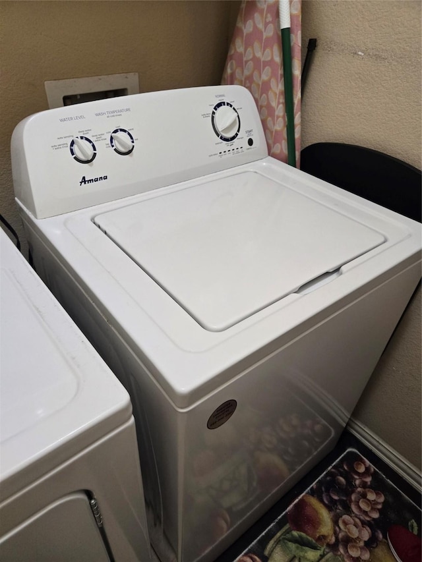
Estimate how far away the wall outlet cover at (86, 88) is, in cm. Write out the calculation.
Opposite edges: (45, 95), (138, 82)
Real span ~ 26.3 cm
Span in the image = sqrt((138 - 45)**2 + (95 - 82)**2) = 94 px
Focal length ~ 390 px
Depth = focal length * real span / span in the image = 390 * 26.3 / 94 = 109.1 cm
